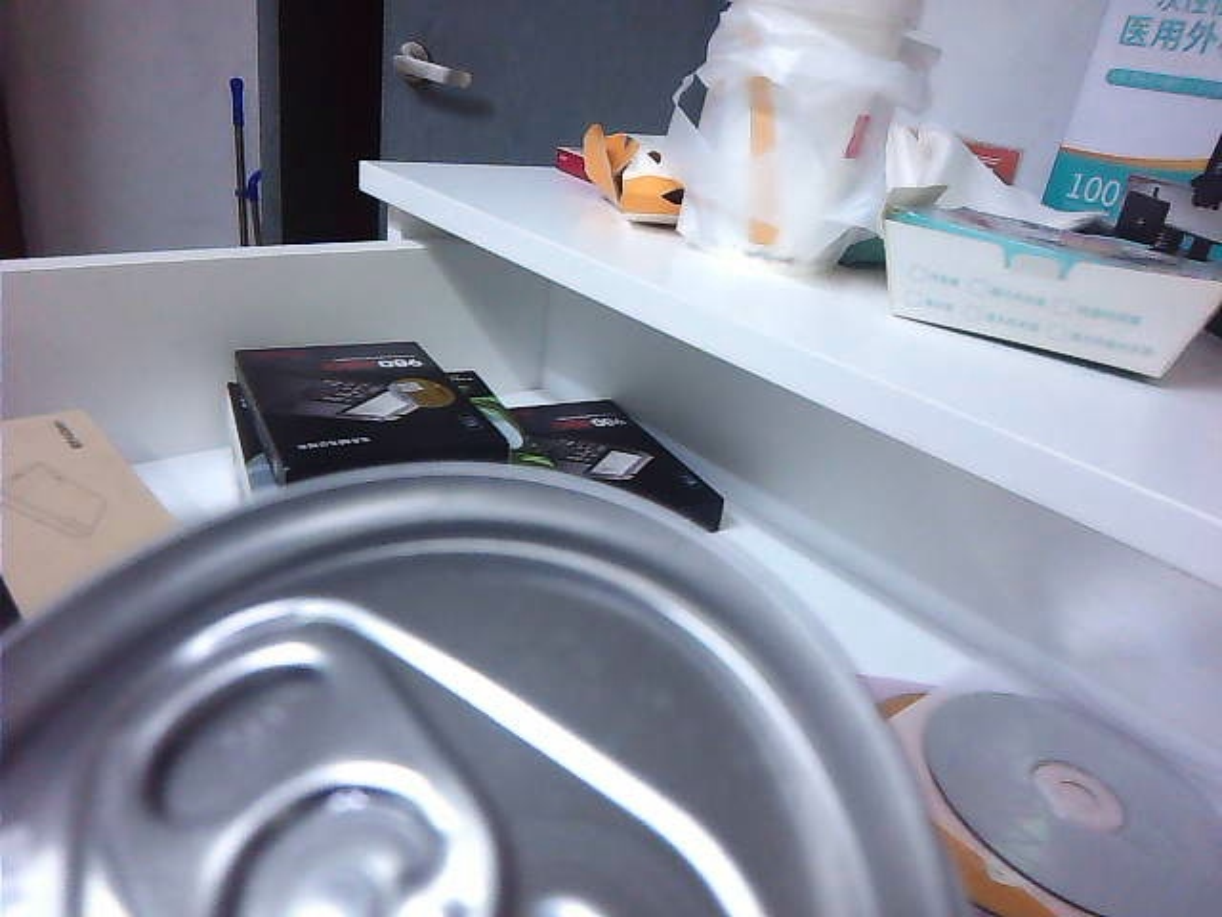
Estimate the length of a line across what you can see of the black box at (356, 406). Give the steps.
Real span ≈ 9.9 cm
Opposite edges: (254, 417), (463, 396)
Span in pixels = √((463 − 254)² + (417 − 396)²) = 210 px
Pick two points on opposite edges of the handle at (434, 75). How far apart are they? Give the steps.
Real span ≈ 9.7 cm
Opposite edges: (399, 54), (455, 87)
Span in pixels = √((455 − 399)² + (87 − 54)²) = 65 px
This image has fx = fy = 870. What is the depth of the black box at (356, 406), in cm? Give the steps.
Distance = focal length × real span / span in pixels = 870 × 9.9 / 210 = 41.0 cm
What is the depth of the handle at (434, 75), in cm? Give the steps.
Distance = focal length × real span / span in pixels = 870 × 9.7 / 65 = 129.8 cm
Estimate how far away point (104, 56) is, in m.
1.777
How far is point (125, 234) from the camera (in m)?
1.952
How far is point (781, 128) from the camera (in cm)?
39.1
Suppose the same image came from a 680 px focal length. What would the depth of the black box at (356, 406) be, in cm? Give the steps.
Distance = focal length × real span / span in pixels = 680 × 9.9 / 210 = 32.1 cm
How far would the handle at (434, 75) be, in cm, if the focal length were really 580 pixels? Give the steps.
Distance = focal length × real span / span in pixels = 580 × 9.7 / 65 = 86.6 cm
